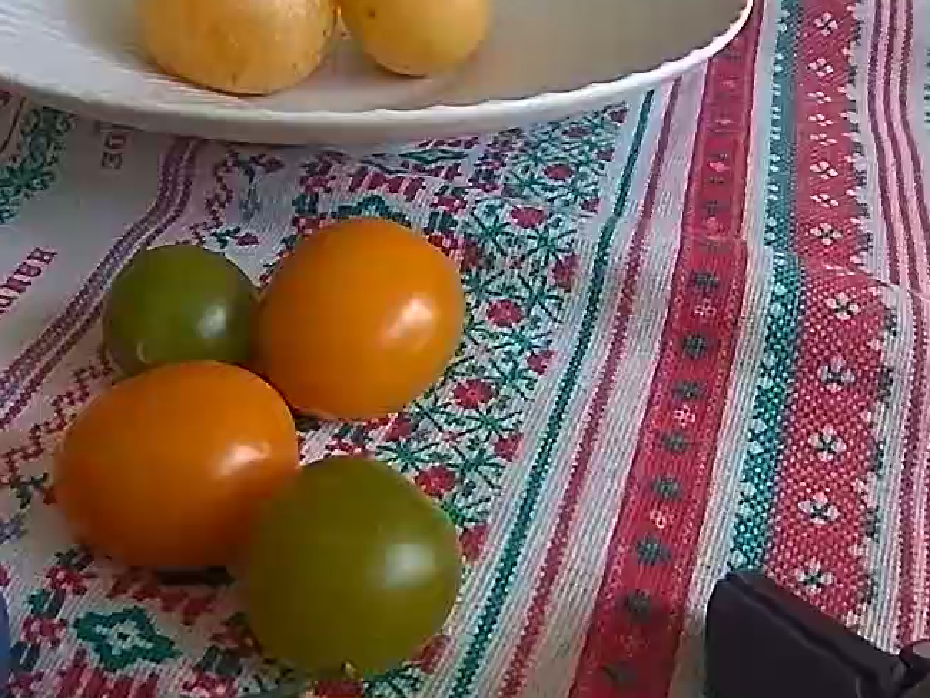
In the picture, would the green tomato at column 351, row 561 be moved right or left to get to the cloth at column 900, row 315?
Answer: right
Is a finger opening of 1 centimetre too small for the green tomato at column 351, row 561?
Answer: yes
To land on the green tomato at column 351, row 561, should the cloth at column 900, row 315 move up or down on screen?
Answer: down
